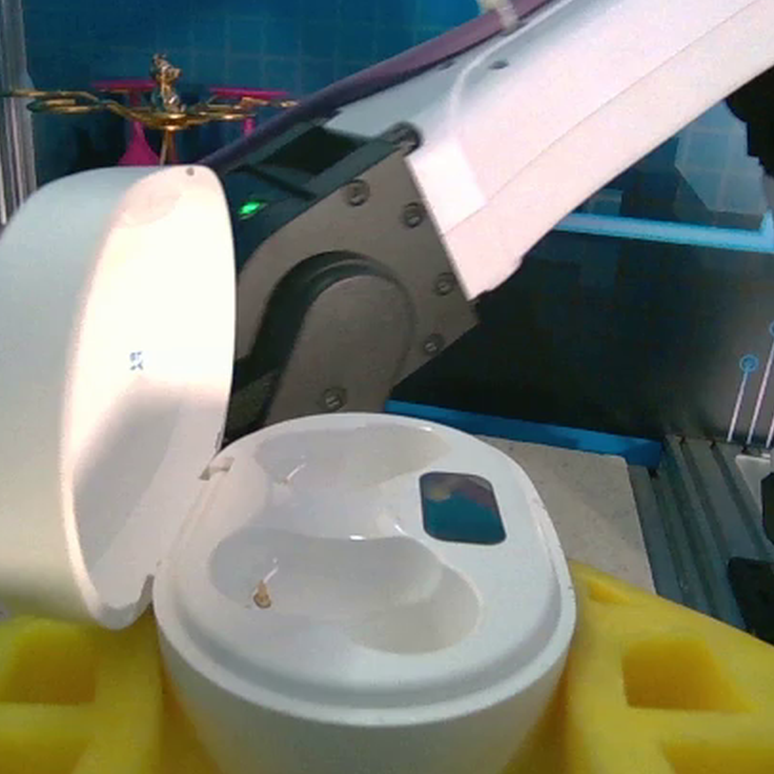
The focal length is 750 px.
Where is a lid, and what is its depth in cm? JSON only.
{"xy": [111, 441], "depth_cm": 7.4}
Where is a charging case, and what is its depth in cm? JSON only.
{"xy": [351, 578], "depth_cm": 6.9}
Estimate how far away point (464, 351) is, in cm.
77.9
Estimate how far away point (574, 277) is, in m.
0.73
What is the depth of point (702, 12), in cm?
21.8
